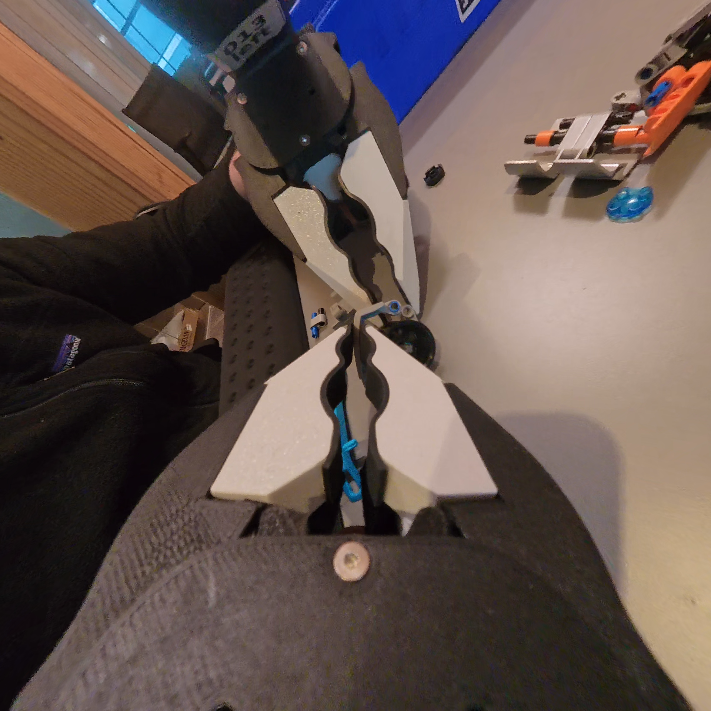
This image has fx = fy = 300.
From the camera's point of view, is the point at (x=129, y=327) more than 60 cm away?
no
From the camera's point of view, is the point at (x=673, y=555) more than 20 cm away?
no
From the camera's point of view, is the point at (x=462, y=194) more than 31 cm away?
no
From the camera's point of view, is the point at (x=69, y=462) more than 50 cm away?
no
